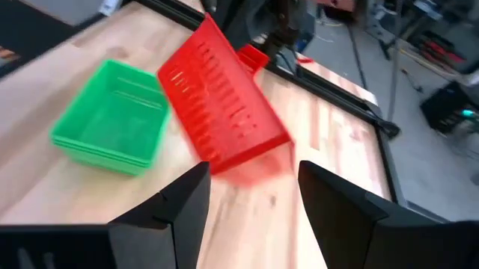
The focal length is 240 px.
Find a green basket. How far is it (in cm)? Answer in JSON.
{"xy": [110, 127], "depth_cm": 36.7}
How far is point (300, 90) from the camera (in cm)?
65.2
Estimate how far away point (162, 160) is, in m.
0.373
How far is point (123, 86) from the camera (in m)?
0.392
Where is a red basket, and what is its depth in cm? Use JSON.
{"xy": [233, 126], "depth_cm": 14.8}
